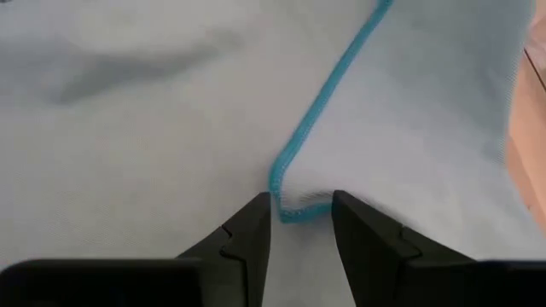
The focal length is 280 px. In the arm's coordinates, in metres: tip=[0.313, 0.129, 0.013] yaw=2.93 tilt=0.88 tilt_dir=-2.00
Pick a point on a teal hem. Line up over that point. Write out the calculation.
Teal hem: at (293, 216)
Going straight down, the gripper lands at: (282, 219)
Error right in the picture ≈ 0.006 m
Error up in the picture ≈ 0.001 m
Picture right, in the arm's axes = (cos(yaw), sin(yaw)) = (cos(2.93), sin(2.93)) = (-0.978, 0.210)
Picture up, in the arm's axes = (-sin(yaw), cos(yaw)) = (-0.210, -0.978)
Move = error right · picture right + error up · picture up = 0.006 · (-0.978, 0.210) + 0.001 · (-0.210, -0.978) = (-0.006, 0.000) m
Target = tip + move = (0.313, 0.129) + (-0.006, 0.000) = (0.307, 0.129) m
Distance to move = √((-0.006)² + 0.000²) = 0.006 m
Lined up before moving (within 0.02 m)? 0.006 < 0.02, so yes
